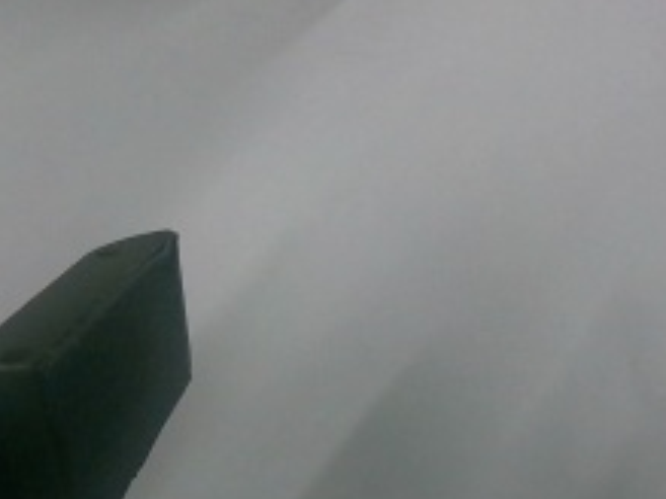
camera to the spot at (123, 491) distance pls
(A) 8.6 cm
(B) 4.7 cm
A
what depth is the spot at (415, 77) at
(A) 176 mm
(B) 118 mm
A
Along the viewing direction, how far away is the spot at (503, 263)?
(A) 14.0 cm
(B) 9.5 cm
A
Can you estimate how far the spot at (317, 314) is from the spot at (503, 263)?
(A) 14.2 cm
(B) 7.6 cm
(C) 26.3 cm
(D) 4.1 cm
D
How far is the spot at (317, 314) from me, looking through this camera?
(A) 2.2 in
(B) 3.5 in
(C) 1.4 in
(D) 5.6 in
D
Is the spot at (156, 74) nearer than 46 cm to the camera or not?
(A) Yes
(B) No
A
